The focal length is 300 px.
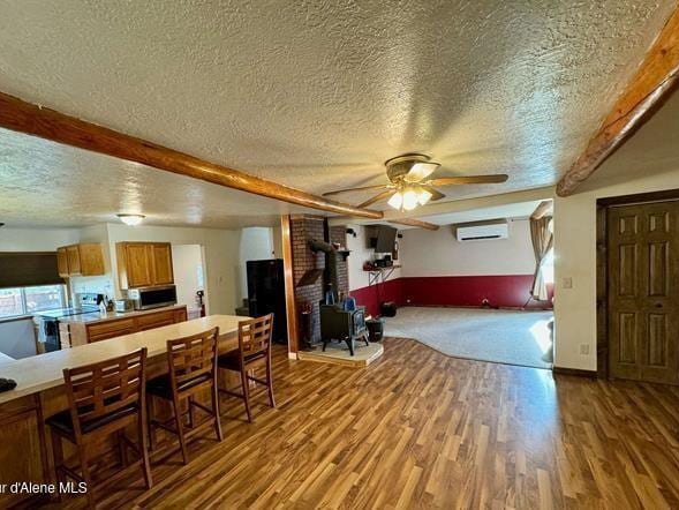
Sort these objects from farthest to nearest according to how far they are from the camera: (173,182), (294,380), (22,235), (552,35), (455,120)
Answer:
(22,235)
(294,380)
(173,182)
(455,120)
(552,35)

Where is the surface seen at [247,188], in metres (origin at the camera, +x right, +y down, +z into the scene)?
(-0.78, -0.55, 2.49)

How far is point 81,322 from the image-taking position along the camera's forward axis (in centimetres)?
400

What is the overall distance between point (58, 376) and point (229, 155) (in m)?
1.87

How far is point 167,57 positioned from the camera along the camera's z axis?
41.1 inches

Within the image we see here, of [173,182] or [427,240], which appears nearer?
[173,182]

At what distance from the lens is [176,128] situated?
1.60 metres

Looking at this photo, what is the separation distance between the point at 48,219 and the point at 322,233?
3.96 metres

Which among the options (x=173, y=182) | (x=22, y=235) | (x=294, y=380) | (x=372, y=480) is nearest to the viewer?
(x=372, y=480)

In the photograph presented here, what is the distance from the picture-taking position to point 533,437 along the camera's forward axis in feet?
8.17

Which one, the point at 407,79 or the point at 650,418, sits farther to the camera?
the point at 650,418

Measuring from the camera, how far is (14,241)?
479cm

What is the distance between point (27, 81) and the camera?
1119 millimetres

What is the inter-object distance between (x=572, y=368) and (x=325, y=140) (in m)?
3.94

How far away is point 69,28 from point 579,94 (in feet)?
6.85

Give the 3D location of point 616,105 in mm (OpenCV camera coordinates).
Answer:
(1445, -781, 1622)

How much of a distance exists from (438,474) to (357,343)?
2.98 meters

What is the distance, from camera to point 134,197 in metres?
3.02

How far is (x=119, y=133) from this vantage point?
1601mm

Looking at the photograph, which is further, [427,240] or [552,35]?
[427,240]

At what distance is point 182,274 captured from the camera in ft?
23.4

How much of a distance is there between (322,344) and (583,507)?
11.8 ft

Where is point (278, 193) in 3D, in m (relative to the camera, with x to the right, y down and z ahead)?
(-0.59, -0.58, 2.84)
